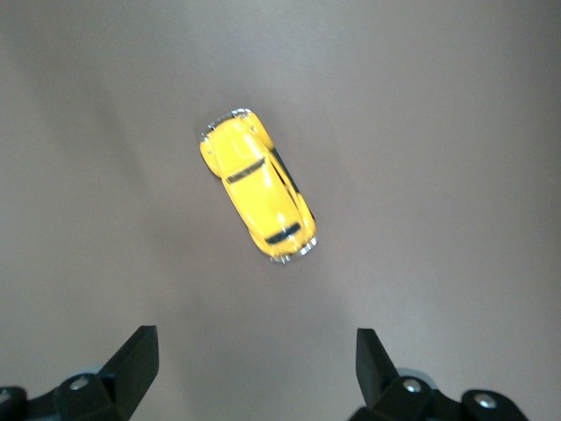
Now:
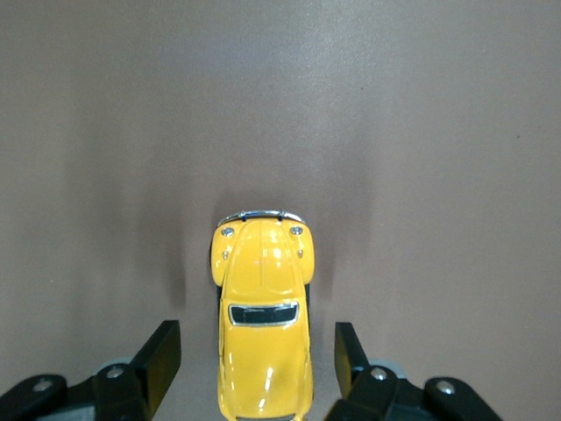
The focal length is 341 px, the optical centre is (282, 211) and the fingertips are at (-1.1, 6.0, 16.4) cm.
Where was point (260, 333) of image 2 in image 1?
[248, 180]
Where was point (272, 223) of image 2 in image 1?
[229, 121]
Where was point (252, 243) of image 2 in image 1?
[221, 137]
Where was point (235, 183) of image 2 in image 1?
[198, 111]
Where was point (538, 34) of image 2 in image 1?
out of view
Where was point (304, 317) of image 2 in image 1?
[272, 161]
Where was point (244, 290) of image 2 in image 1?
[230, 165]
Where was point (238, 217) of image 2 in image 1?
[209, 129]
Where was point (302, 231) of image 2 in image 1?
[248, 115]
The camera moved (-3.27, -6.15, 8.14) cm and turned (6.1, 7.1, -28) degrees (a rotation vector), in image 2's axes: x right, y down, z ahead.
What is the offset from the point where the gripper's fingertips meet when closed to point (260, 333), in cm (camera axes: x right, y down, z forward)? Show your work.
Same point in image 1: (248, 180)
Lens distortion: small
With the camera's turn undone = (248, 180) rotated by (-6.1, -7.1, 28) degrees = (217, 192)
Shift in y = 192 − 333 = -141 px
Pixels from centre = 192 − 211 = -19 px
Depth = (focal length × move down − pixels from centre × move ahead) ÷ shift = (341 × (-6.15) − (-19) × 8.14) ÷ (-141) = (-2097.15 − (-154.66)) ÷ (-141) = -1942.49 ÷ (-141) = 13.8 cm
Right of the camera = (x − centre x) × depth ÷ focal length = (260 − 282) × 13.8 ÷ 341 = -0.9 cm
Down from the camera = (y − centre y) × depth ÷ focal length = (333 − 211) × 13.8 ÷ 341 = 4.9 cm
Offset = (right, down, depth) − fingertips = (-0.9, 4.9, 13.8) − (-1.1, 6.0, 16.4) = (0.2, -1.1, -2.6) cm
Between the fingers? maybe
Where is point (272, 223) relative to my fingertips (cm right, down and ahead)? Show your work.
Same point in image 1: (229, 121)
Lens distortion: small
With the camera's turn undone = (229, 121) rotated by (-6.1, -7.1, 28) degrees = (228, 132)
Shift in y = 132 − 223 = -91 px
Pixels from centre = 132 − 211 = -79 px
Depth = (focal length × move down − pixels from centre × move ahead) ÷ shift = (341 × (-6.15) − (-79) × 8.14) ÷ (-91) = (-2097.15 − (-643.06)) ÷ (-91) = -1454.09 ÷ (-91) = 16.0 cm
Right of the camera = (x − centre x) × depth ÷ focal length = (272 − 282) × 16.0 ÷ 341 = -0.5 cm
Down from the camera = (y − centre y) × depth ÷ focal length = (223 − 211) × 16.0 ÷ 341 = 0.6 cm
Offset = (right, down, depth) − fingertips = (-0.5, 0.6, 16.0) − (-1.1, 6.0, 16.4) = (0.6, -5.4, -0.4) cm
Between the fingers? no
